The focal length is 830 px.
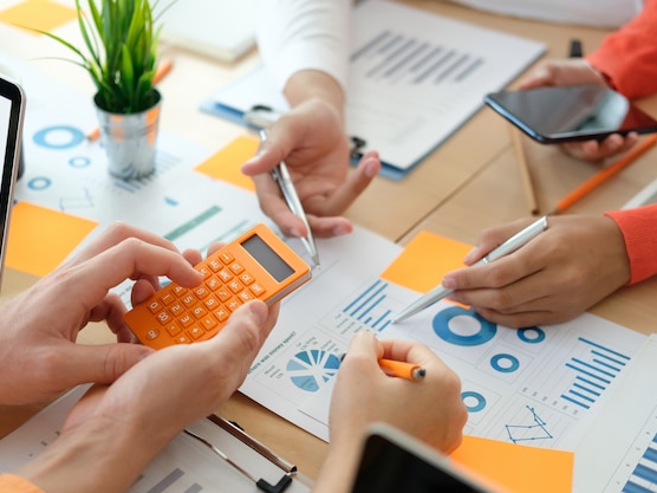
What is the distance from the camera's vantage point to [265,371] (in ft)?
2.62

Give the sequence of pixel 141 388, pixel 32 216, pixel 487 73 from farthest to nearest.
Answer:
1. pixel 487 73
2. pixel 32 216
3. pixel 141 388

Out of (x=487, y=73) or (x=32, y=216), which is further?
(x=487, y=73)

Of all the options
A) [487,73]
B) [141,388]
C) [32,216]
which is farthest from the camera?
[487,73]

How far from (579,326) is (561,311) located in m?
0.03

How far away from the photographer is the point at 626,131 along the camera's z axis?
1106 mm

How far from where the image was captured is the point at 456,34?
1411 millimetres

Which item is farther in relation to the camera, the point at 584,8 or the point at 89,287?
the point at 584,8

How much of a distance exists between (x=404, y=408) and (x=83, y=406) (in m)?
0.27

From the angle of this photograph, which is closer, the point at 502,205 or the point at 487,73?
the point at 502,205

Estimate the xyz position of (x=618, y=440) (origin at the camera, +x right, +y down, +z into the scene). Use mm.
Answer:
(256, 171, 738)

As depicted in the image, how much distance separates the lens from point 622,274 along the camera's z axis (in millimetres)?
910

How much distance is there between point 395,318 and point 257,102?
490 millimetres

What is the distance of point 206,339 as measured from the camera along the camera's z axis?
2.37 ft

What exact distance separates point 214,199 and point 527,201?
394mm

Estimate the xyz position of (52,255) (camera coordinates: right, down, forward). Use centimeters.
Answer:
(-31, 1, 94)

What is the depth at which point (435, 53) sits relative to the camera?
136cm

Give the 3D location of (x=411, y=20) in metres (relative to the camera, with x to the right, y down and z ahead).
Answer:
(0.14, -0.39, 1.44)

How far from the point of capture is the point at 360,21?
4.71ft

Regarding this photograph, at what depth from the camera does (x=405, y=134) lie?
1.17 meters

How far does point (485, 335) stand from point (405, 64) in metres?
0.61

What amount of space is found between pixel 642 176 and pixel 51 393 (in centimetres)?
80

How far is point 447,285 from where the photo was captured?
33.9 inches
